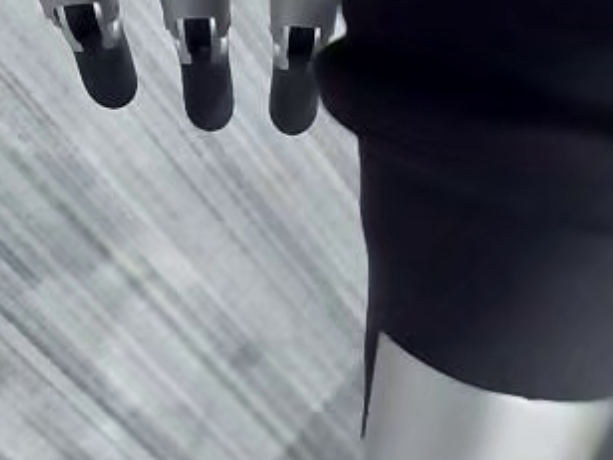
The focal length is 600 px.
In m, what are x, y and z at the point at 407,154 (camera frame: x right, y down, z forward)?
(0.009, -0.007, 0.056)

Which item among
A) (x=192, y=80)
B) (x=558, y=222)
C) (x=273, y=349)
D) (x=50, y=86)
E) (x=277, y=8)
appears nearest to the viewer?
(x=558, y=222)

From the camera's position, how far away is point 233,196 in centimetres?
63.7

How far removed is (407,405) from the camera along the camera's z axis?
0.070 metres

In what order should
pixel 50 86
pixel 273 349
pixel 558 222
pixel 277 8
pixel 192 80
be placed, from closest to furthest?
pixel 558 222 → pixel 277 8 → pixel 192 80 → pixel 50 86 → pixel 273 349

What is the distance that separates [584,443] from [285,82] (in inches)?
4.99

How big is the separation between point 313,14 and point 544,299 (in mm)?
95

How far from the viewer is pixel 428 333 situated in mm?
64

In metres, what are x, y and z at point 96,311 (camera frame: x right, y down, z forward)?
(-0.204, 0.078, 0.586)

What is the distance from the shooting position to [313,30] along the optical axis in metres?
0.138

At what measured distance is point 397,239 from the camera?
6.1cm

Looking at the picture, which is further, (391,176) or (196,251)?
(196,251)

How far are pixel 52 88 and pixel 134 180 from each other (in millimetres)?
111

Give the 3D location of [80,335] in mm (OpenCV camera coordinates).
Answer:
(-216, 100, 581)

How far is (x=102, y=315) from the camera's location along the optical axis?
590 millimetres

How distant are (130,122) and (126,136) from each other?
0.047ft

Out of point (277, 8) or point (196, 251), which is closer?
point (277, 8)

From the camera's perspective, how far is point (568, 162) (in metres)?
0.047

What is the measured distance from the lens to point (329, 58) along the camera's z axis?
60 millimetres

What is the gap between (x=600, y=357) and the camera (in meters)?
0.060

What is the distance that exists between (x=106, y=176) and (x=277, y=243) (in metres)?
0.194

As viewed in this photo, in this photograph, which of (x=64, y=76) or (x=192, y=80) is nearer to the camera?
(x=192, y=80)

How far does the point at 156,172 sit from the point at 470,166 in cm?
57.4
